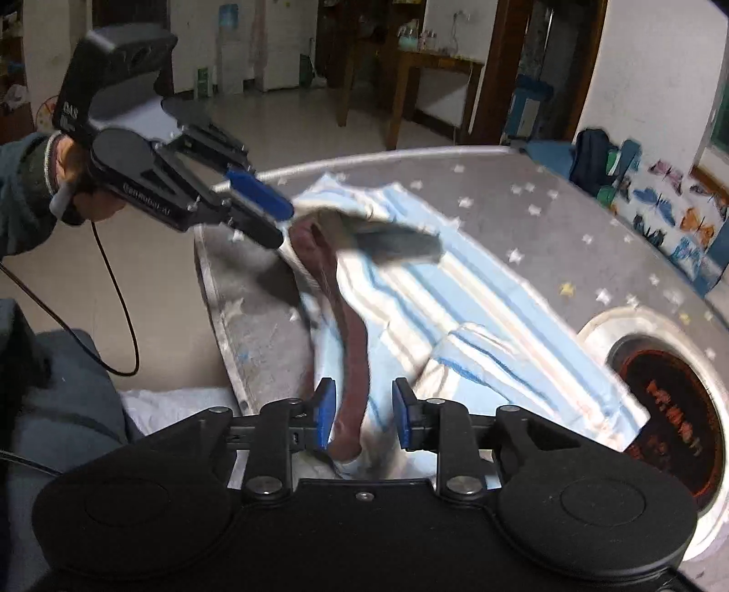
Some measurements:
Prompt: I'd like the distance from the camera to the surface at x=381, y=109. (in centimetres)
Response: 273

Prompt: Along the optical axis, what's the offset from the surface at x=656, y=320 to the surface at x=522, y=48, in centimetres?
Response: 154

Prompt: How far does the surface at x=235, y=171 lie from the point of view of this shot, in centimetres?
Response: 22

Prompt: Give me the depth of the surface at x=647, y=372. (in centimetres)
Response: 28

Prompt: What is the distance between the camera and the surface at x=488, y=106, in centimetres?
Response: 219

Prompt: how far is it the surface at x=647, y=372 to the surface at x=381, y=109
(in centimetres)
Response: 307

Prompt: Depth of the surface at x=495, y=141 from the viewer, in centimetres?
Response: 249

